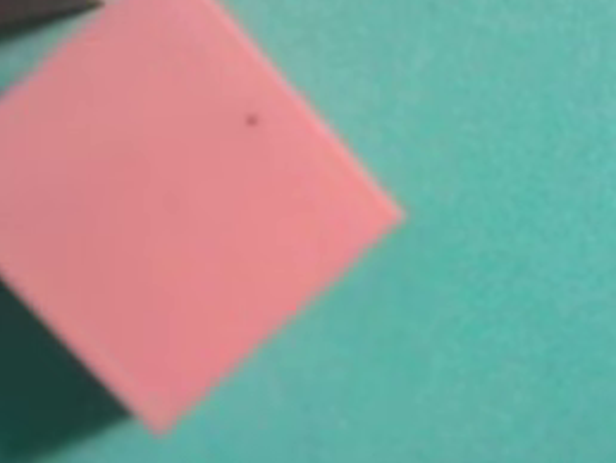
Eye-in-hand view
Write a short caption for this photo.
A pink block sits at an angle on a plain teal surface.
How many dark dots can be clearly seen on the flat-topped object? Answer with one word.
One
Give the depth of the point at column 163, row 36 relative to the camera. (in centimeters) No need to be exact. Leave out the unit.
10
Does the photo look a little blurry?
Yes, the photo looks a little blurry.
